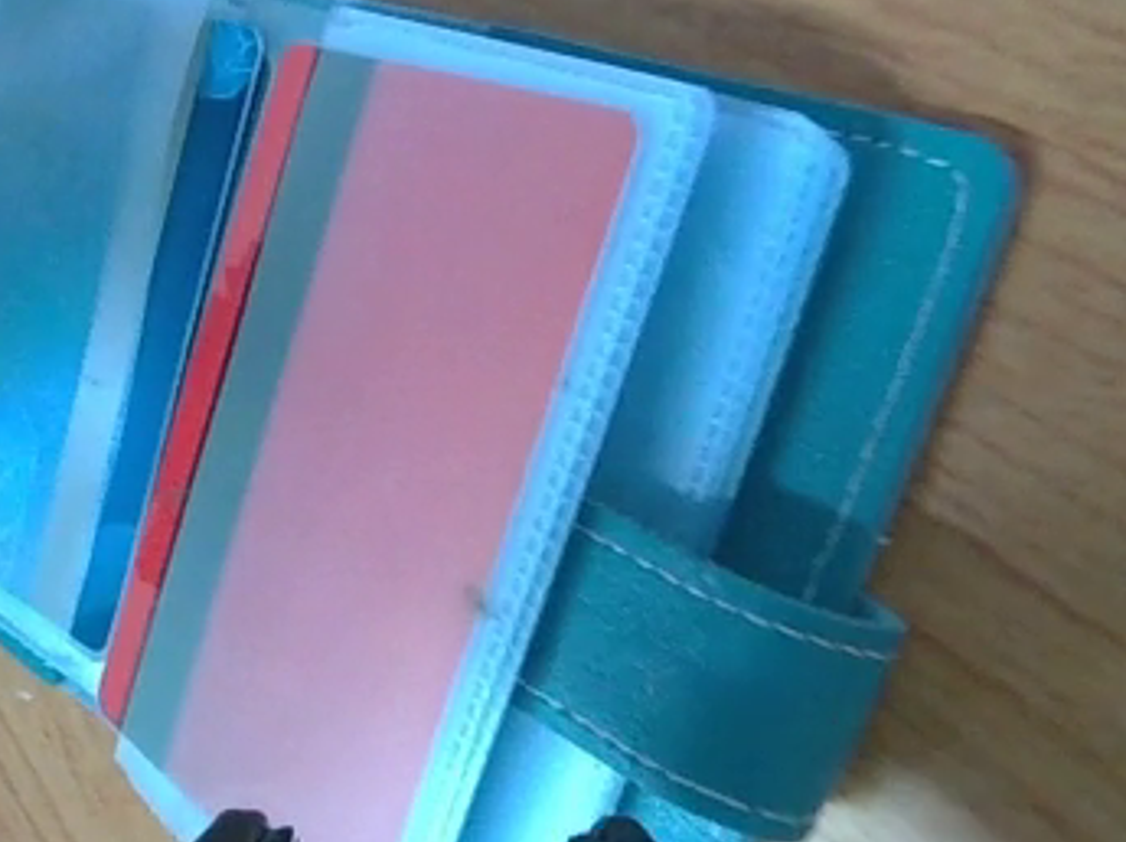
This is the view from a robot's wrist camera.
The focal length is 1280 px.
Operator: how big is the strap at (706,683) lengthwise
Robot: 1.2 in
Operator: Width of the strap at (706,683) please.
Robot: 0.8 in
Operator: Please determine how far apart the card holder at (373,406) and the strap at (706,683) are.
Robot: 1.7 in
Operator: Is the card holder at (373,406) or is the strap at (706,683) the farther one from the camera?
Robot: The card holder
